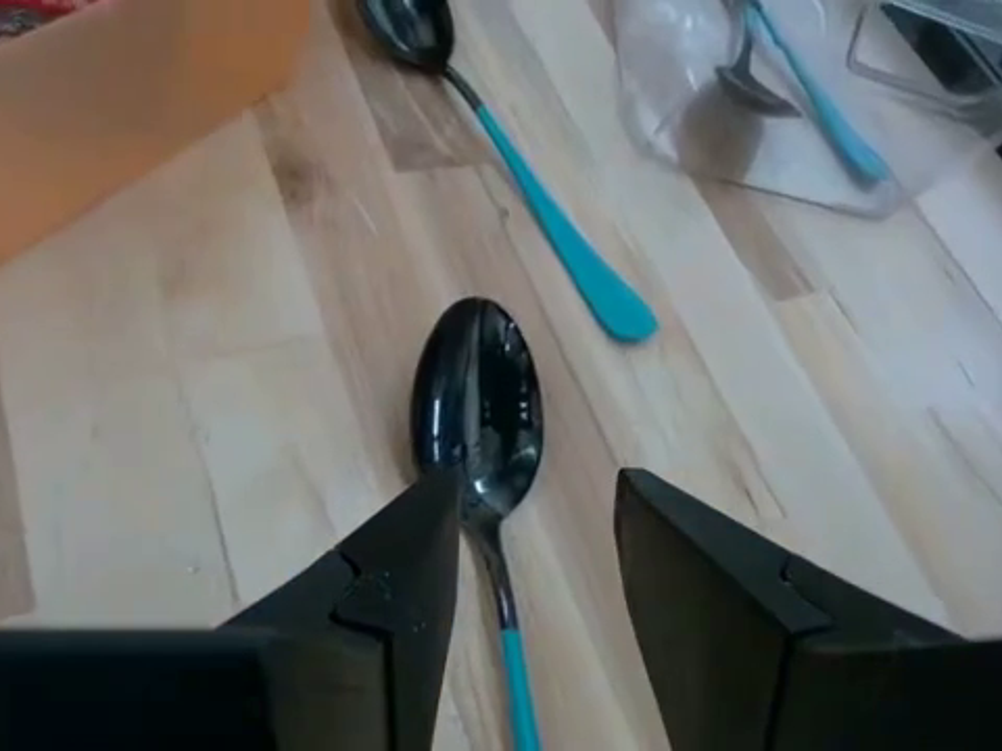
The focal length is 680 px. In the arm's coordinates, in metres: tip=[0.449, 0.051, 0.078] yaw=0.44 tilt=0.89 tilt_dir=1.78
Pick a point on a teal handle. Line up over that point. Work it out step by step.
Teal handle: pixel (520, 695)
Spot straight below the gripper: (424, 601)
Gap right in the image ≈ 0.026 m
Gap up in the image ≈ -0.023 m
Image right, in the arm's axes = (cos(yaw), sin(yaw)) = (cos(0.44), sin(0.44)) = (0.905, 0.426)
Image up, in the arm's axes = (-sin(yaw), cos(yaw)) = (-0.426, 0.905)
Move = gap right · image right + gap up · image up = 0.026 · (0.905, 0.426) + (-0.023) · (-0.426, 0.905) = (0.033, -0.010) m
Goal = tip + move = (0.449, 0.051) + (0.033, -0.010) = (0.482, 0.041) m
Distance to move = √(0.033² + (-0.010)²) = 0.034 m
Lined up already (within 0.02 m)? 0.034 ≥ 0.02, so no
